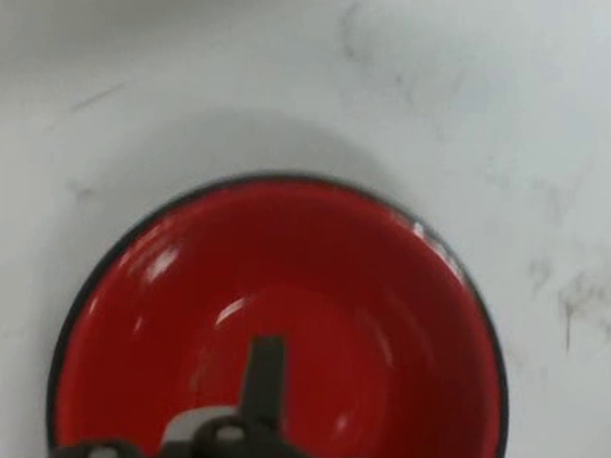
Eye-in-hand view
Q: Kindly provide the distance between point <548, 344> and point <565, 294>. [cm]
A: 2.2cm
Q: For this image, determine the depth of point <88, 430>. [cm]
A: 34.3cm
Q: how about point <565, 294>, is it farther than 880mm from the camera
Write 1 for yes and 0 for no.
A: 0
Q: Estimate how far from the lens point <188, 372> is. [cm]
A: 38.6cm
